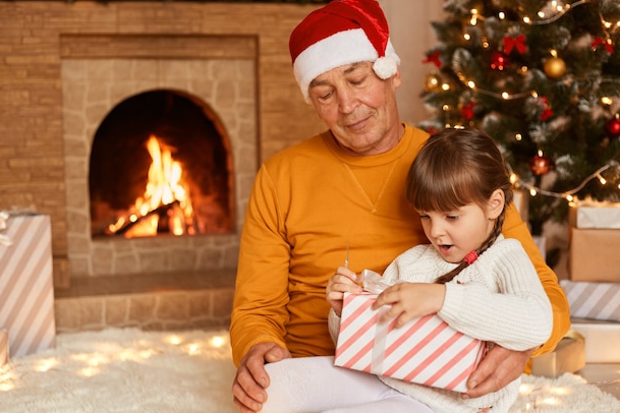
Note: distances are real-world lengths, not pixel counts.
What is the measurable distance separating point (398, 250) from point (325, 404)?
442mm

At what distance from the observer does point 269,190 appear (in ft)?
6.68

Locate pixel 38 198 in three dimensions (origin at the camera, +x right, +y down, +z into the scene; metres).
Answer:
(-1.18, -0.03, 3.55)

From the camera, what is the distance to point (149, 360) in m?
2.78

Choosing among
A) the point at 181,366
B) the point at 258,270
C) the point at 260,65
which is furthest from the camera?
the point at 260,65

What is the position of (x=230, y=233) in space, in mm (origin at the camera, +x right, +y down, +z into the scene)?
(-379, 129, 3903)

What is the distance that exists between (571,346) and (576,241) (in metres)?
0.39

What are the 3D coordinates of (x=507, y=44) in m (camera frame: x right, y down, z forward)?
(0.72, -0.59, 2.99)

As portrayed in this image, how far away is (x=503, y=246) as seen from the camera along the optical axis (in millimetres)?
1718

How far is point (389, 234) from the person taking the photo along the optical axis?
197 cm

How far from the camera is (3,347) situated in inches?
106

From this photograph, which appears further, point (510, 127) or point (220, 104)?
point (220, 104)

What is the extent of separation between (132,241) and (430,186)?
2.34 metres

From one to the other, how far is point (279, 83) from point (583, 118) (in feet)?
4.51

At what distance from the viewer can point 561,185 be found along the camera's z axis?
313cm

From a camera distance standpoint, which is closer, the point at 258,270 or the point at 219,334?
the point at 258,270

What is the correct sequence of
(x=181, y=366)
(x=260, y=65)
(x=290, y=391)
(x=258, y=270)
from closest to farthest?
(x=290, y=391), (x=258, y=270), (x=181, y=366), (x=260, y=65)

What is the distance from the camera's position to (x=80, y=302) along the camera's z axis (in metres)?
3.29

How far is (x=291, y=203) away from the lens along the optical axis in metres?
2.01

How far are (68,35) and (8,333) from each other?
136 cm

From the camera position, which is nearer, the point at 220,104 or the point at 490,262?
the point at 490,262

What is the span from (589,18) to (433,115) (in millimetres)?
811

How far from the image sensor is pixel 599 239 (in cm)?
276
